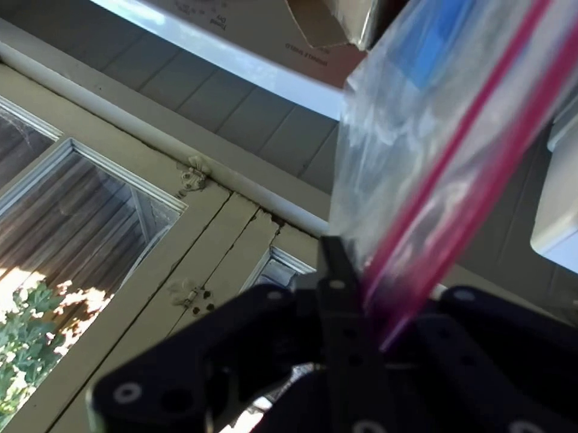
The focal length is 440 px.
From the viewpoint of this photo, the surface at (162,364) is 9.1 cm away.
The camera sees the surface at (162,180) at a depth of 68.8 cm.
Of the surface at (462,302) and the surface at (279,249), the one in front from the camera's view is the surface at (462,302).
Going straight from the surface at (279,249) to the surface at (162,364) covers 57.4 cm.
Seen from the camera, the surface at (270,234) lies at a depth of 67.2 cm.
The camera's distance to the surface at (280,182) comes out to 66.5 cm.
